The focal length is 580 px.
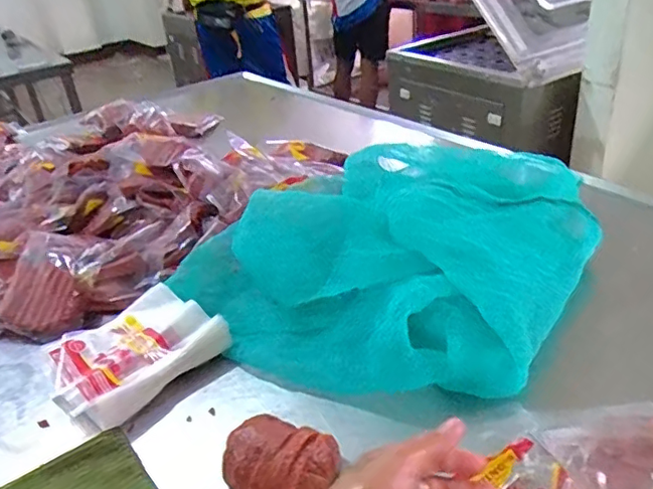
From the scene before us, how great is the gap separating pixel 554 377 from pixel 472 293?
0.468 ft

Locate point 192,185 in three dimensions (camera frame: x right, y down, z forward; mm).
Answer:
(-219, -96, 942)

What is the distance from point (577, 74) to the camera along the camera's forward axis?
1772mm

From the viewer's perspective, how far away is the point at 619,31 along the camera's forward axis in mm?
1631

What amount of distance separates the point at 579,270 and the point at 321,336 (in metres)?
0.355

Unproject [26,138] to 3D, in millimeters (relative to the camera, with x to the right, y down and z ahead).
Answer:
(-722, -256, 1385)

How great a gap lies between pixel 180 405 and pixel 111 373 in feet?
0.306

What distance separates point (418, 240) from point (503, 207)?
138mm

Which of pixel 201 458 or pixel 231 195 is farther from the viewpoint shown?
pixel 231 195

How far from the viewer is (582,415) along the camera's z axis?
0.588m

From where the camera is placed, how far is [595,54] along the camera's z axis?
1708mm

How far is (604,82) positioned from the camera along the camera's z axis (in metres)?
1.715

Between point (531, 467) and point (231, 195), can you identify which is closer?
point (531, 467)

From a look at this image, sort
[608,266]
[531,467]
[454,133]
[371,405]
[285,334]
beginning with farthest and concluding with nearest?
[454,133] → [608,266] → [285,334] → [371,405] → [531,467]

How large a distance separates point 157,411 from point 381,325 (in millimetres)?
275

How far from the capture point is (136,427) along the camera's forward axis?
0.649m

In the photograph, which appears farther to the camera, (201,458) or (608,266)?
(608,266)

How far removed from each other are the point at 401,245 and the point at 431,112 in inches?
62.23

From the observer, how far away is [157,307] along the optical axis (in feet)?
2.564

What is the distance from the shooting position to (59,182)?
1002 millimetres

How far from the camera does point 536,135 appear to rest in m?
1.820

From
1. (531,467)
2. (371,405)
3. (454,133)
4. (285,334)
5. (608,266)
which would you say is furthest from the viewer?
(454,133)

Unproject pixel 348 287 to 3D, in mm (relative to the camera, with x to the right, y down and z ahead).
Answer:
(27, 53, 708)
